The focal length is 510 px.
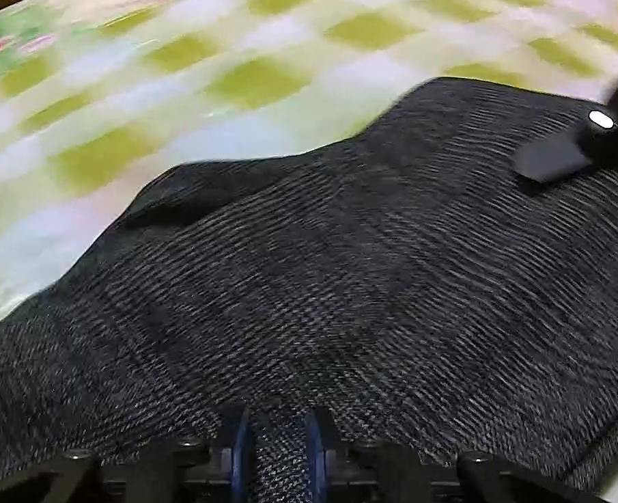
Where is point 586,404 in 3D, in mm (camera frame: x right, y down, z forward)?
(85, 44, 135)

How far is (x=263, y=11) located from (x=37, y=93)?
220mm

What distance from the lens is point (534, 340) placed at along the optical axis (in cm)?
15.1

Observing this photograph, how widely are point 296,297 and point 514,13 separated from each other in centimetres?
41.1

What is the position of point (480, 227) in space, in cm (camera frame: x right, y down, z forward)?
(6.2, -0.9, 17.8)

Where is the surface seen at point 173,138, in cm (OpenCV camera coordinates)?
(-8.2, -7.0, 30.3)

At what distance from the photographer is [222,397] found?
0.147 metres

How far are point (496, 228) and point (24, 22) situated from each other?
0.755 metres

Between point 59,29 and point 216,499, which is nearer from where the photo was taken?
point 216,499

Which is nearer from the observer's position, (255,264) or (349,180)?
(255,264)

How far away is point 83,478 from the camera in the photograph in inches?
3.15

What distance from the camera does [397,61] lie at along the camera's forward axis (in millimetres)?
350

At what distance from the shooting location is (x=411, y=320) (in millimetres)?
159

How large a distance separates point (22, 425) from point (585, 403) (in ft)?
0.571

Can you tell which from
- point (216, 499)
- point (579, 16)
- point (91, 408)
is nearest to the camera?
point (216, 499)

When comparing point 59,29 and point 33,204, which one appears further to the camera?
point 59,29

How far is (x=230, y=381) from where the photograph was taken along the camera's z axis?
0.493ft

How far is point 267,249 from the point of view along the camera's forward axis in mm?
181

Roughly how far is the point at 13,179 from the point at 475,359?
0.290m

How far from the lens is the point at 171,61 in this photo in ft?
1.302

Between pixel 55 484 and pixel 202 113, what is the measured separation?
281mm

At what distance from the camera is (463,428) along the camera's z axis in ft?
0.446

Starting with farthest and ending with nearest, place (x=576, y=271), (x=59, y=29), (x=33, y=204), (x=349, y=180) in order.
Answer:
(x=59, y=29)
(x=33, y=204)
(x=349, y=180)
(x=576, y=271)
